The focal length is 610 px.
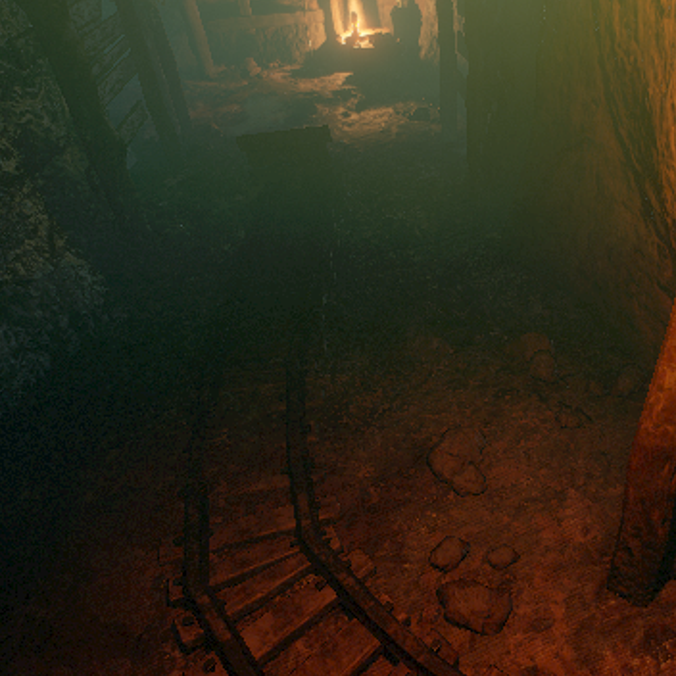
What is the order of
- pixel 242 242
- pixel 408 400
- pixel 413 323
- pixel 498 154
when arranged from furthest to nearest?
pixel 242 242 > pixel 498 154 > pixel 413 323 > pixel 408 400

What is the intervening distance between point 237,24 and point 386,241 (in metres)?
9.25

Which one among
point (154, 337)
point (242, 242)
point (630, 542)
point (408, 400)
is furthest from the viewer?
point (242, 242)

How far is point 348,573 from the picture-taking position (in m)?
3.61

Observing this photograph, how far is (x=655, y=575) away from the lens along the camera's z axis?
118 inches

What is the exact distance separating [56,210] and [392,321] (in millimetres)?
3897

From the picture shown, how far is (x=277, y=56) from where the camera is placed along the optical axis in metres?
14.9

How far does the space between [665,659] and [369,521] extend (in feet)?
6.38

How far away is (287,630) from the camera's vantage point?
3.49 meters

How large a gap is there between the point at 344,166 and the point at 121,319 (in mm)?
4173

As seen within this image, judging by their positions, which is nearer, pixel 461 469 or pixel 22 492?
pixel 461 469

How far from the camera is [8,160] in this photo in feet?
19.7

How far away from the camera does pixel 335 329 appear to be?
6.04m

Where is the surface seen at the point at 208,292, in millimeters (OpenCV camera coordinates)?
(-1309, -447, 6863)

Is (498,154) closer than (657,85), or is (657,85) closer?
(657,85)

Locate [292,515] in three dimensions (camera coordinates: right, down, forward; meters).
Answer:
(-0.28, 1.21, 4.15)

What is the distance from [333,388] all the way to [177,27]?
41.8 feet

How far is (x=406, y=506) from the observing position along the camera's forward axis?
4116 millimetres

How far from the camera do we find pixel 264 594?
3.73 m

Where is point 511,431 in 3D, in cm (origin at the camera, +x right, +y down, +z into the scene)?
(130, 70, 438)

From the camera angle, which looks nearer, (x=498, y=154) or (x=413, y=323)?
(x=413, y=323)

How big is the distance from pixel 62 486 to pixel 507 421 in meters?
3.36

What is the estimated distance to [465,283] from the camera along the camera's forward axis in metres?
6.30
